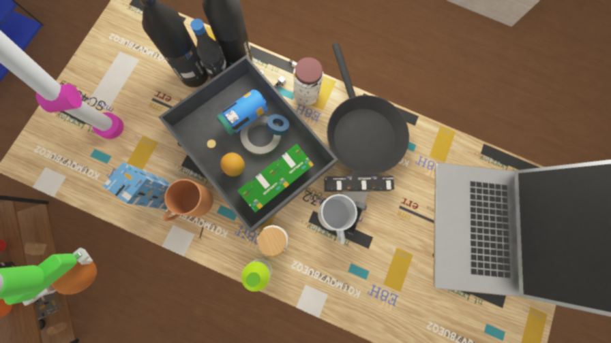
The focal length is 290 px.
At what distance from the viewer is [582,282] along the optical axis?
70.3cm

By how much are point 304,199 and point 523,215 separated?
624mm

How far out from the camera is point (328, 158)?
844 mm

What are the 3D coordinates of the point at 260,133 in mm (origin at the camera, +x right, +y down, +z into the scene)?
(-135, -114, 874)

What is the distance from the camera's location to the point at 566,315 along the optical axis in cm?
162.5

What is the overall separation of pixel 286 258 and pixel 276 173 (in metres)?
0.238

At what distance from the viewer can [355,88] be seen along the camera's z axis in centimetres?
92.0

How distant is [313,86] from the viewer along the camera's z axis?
2.570 feet

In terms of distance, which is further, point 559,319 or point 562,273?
point 559,319

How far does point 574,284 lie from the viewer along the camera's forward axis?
2.347 feet

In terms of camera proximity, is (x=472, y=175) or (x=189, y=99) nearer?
(x=189, y=99)

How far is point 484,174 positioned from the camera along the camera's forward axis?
87.2 cm

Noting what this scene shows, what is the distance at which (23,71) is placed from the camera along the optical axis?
569 millimetres

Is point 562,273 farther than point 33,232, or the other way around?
point 33,232

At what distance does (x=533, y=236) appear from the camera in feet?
2.643

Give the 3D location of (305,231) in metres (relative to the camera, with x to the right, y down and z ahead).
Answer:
(0.001, 0.168, 0.827)

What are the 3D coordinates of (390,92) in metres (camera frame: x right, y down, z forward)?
(0.531, -0.497, 1.841)

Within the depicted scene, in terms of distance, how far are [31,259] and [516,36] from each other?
10.456ft

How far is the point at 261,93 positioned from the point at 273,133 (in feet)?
0.520

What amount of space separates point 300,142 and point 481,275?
63.0 centimetres

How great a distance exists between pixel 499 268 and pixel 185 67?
40.26 inches
